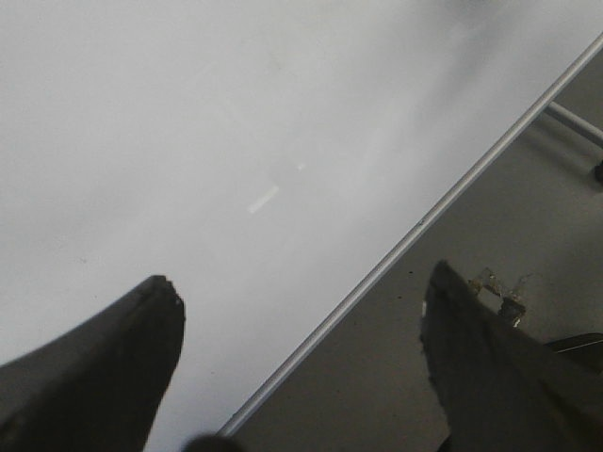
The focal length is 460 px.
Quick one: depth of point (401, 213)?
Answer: 467 mm
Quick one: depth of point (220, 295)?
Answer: 382 mm
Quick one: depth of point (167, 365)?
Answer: 108 mm
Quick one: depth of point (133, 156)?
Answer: 304 mm
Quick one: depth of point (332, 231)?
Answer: 424 mm
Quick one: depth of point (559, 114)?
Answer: 1155 mm
